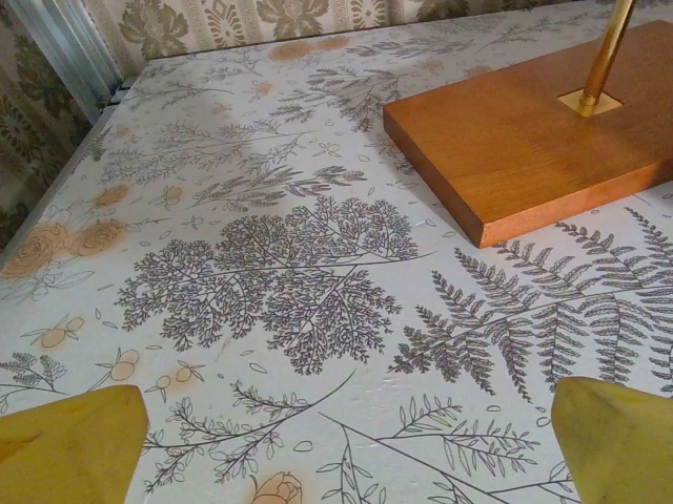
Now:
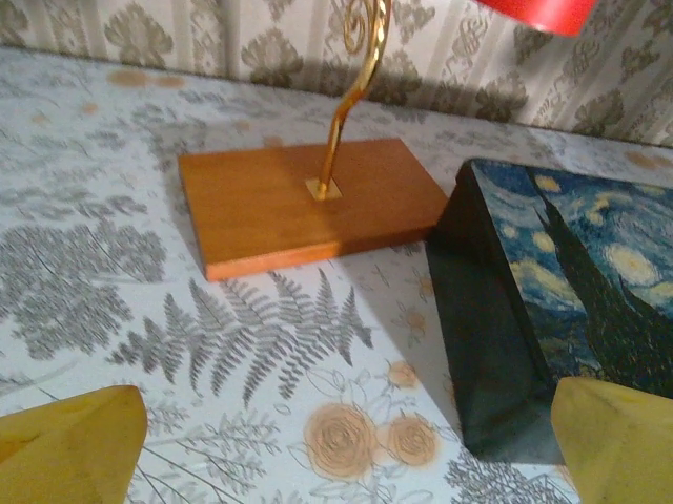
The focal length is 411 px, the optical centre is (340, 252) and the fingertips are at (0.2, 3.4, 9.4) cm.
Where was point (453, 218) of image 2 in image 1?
out of view
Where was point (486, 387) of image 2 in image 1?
out of view
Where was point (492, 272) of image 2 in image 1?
out of view
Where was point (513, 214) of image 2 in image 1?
out of view
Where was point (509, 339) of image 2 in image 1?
out of view
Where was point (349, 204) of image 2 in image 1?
[641, 112]
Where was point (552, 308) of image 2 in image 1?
out of view
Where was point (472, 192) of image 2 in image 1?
out of view
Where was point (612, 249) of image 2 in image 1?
out of view
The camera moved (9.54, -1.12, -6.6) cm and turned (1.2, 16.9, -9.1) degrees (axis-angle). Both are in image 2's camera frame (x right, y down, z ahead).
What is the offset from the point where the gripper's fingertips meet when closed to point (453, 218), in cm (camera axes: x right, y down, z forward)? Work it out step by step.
Match in image 1: out of view, so can't triangulate
Depth by eye: about 28.7 cm
Right of the camera = (x - centre x) * depth / focal length = (453 - 340) * 28.7 / 411 = 7.9 cm
Down from the camera = (y - centre y) * depth / focal length = (218 - 252) * 28.7 / 411 = -2.4 cm
Offset = (right, down, depth) - fingertips = (7.9, -2.4, 28.7) - (0.2, 3.4, 9.4) = (7.7, -5.8, 19.3) cm
Between the fingers? no
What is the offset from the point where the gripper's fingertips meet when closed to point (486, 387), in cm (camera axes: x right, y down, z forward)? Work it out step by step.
Match in image 1: out of view, so can't triangulate
Depth by eye: about 21.9 cm
Right of the camera: about 7.9 cm
Down from the camera: about 7.3 cm
Offset = (right, down, depth) - fingertips = (7.9, 7.3, 21.9) - (0.2, 3.4, 9.4) = (7.7, 3.9, 12.5) cm
Between the fingers? no
